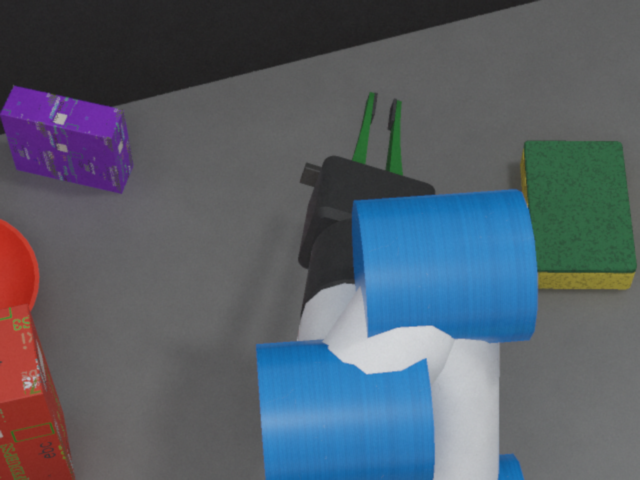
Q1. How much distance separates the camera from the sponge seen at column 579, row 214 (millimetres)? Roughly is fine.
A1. about 1100 mm

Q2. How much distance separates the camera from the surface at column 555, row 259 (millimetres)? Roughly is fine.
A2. about 1079 mm

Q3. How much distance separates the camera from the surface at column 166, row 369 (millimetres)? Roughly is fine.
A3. about 1065 mm

